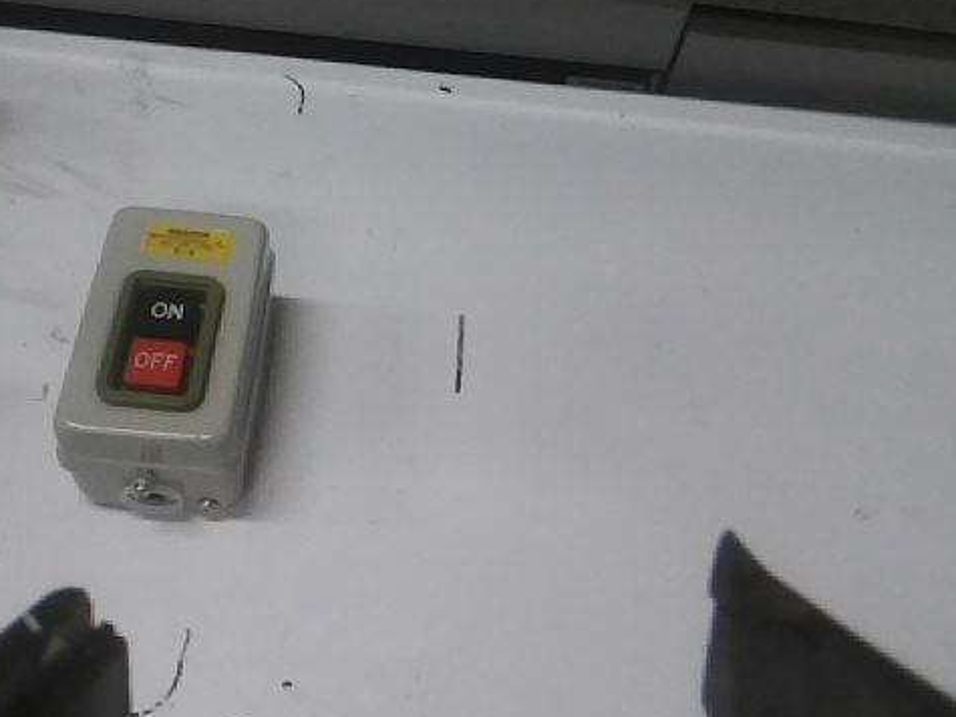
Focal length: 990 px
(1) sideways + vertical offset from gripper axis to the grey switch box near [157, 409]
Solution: 0.077 m to the left, 0.046 m down.
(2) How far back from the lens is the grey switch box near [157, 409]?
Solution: ~0.308 m.
